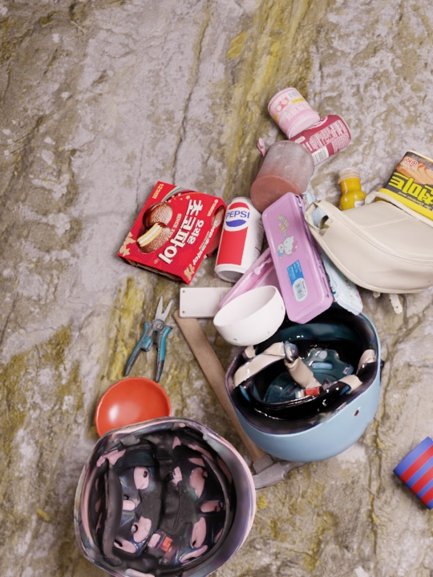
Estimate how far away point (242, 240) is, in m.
1.200
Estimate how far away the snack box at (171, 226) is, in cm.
125.7
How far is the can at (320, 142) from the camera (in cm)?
128.9
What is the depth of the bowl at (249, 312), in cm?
107.6
